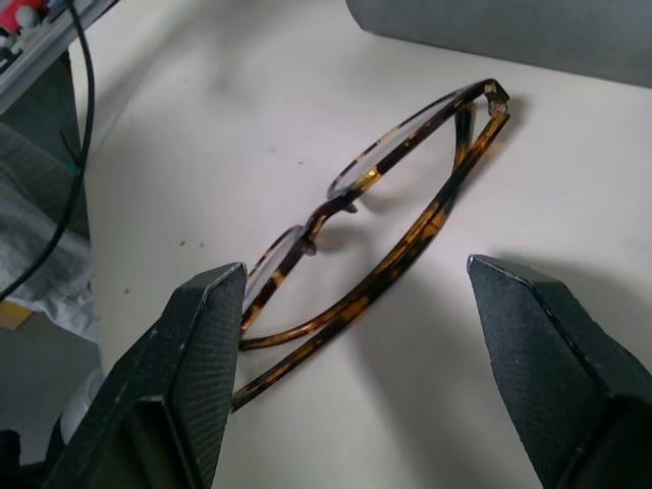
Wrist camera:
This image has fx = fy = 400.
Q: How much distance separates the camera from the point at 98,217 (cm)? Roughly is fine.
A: 27 centimetres
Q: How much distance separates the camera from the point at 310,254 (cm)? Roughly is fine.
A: 15 centimetres
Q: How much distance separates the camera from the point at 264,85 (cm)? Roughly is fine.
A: 24 centimetres
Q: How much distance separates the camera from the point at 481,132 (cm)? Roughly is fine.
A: 14 centimetres
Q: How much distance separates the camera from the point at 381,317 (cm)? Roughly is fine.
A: 12 centimetres
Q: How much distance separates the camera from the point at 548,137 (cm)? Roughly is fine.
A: 12 centimetres
